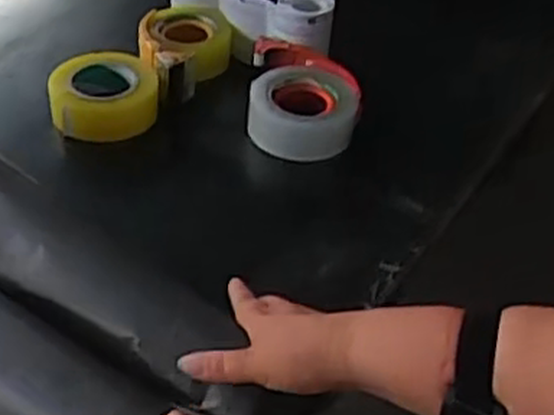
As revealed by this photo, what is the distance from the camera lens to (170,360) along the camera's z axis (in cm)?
60.3

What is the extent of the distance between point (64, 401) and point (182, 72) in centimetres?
50.5

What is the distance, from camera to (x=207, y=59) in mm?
1012

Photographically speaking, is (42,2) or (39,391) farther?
(42,2)

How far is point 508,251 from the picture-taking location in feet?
2.760

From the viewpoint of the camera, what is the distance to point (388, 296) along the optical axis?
818 millimetres

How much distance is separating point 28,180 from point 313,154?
309 millimetres

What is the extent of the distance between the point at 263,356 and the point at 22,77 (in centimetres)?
63.6

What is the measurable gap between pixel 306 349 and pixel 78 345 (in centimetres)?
17.4

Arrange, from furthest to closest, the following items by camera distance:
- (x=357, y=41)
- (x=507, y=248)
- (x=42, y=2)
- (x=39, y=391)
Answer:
(x=357, y=41), (x=42, y=2), (x=507, y=248), (x=39, y=391)

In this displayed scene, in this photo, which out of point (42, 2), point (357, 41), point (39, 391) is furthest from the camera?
point (357, 41)

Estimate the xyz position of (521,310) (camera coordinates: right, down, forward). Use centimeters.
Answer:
(14.5, 6.3, 53.0)

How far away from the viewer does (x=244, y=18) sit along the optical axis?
1004mm

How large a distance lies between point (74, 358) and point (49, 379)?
0.026m

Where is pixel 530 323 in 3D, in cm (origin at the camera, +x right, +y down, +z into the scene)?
(14.8, 7.0, 52.2)

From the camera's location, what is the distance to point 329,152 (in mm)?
931

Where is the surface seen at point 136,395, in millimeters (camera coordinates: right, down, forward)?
(-100, 134, 586)

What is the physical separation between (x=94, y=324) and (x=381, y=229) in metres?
0.337

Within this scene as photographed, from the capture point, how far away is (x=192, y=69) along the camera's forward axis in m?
0.992

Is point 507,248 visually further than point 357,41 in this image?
No

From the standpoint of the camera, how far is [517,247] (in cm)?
84.0

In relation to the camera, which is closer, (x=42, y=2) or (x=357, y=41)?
(x=42, y=2)

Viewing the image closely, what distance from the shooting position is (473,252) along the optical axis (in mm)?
833
